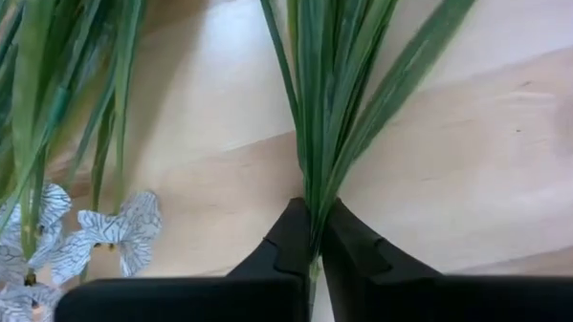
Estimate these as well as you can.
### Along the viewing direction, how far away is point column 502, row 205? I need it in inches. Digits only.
4.2

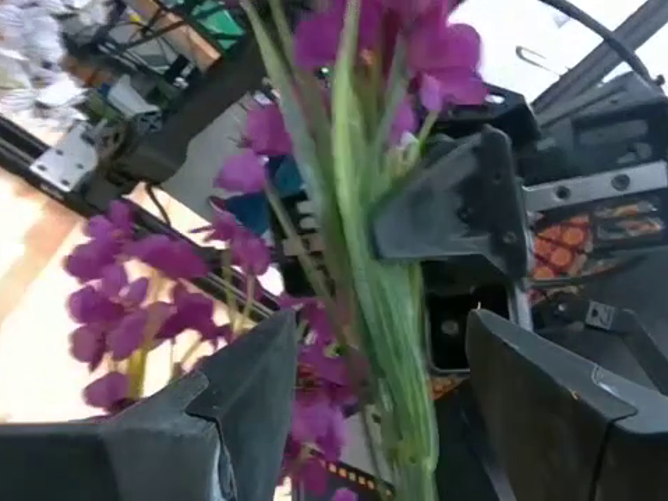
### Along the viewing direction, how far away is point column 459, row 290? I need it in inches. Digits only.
8.6

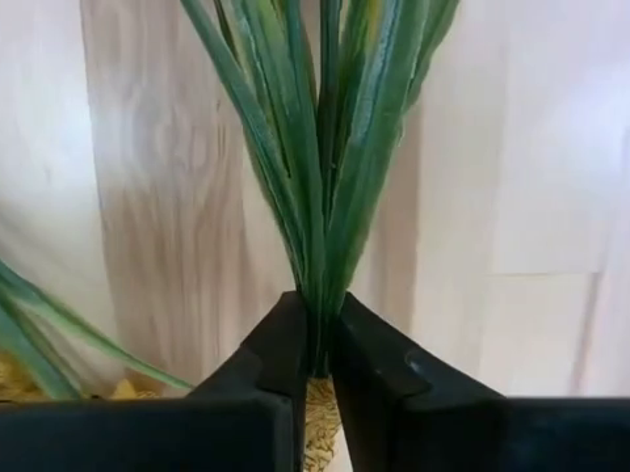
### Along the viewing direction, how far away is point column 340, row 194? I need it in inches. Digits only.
4.0

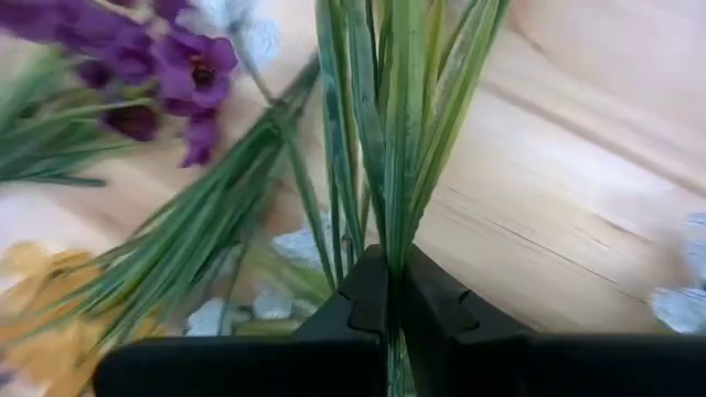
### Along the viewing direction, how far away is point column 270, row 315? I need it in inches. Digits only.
6.8

